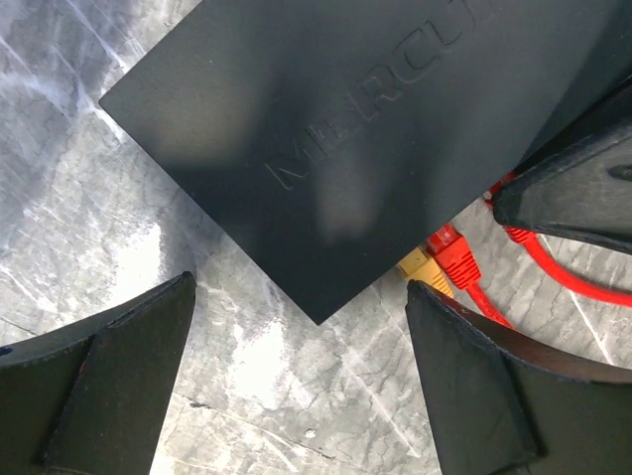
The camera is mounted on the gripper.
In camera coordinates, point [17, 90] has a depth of 5.0 inches.
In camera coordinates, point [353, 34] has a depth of 4.4 inches.
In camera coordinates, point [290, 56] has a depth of 4.4 inches.
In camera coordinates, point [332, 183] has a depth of 4.9 inches.
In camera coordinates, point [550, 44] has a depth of 4.7 inches.
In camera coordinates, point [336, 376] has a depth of 7.0 inches.
